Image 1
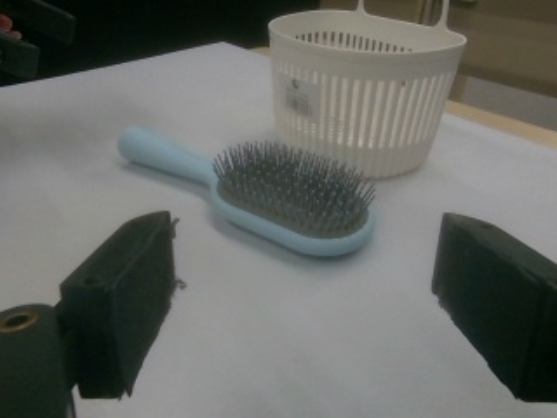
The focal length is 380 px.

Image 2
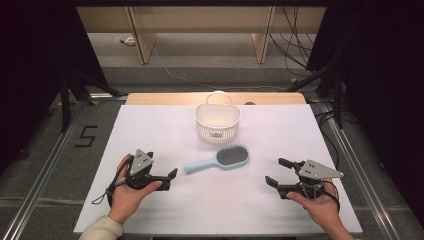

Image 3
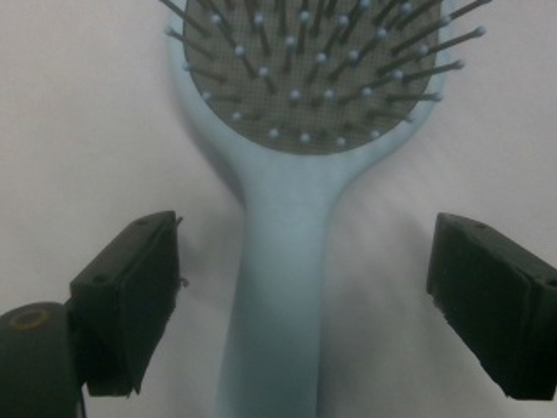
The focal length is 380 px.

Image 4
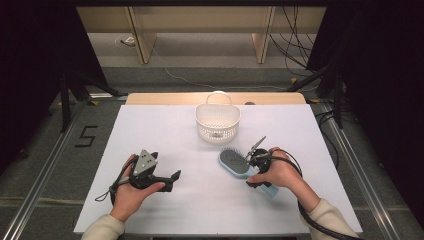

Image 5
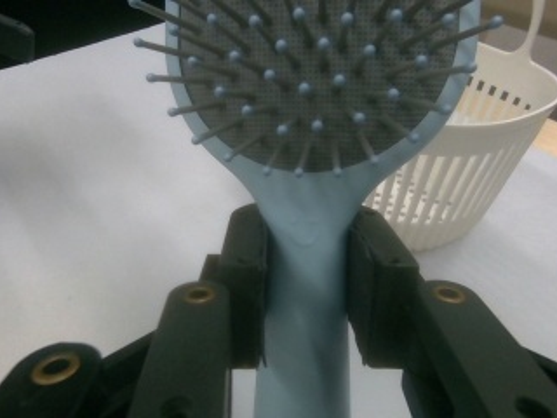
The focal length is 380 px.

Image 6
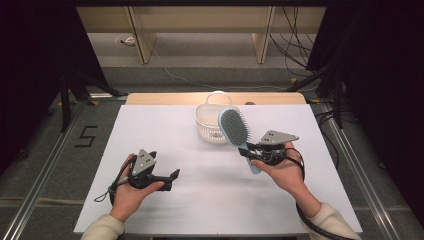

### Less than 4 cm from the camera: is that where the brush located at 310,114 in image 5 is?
No.

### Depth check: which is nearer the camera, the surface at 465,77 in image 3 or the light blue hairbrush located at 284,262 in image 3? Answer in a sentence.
The light blue hairbrush located at 284,262 in image 3 is nearer.

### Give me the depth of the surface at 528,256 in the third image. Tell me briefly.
Roughly 7.2 cm from the viewpoint.

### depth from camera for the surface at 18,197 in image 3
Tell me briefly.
11.6 cm from the camera.

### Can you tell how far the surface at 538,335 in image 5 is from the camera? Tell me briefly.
Estimated at 21.2 cm.

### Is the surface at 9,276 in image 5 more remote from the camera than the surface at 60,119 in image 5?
No.

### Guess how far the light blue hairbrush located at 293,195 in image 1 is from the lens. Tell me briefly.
23.9 cm or so.

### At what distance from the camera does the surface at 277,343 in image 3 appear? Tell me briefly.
About 8.5 cm.

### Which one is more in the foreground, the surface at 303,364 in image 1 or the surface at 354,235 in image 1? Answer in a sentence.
The surface at 303,364 in image 1 is nearer.

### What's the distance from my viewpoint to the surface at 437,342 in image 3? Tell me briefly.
11.8 cm from the camera.

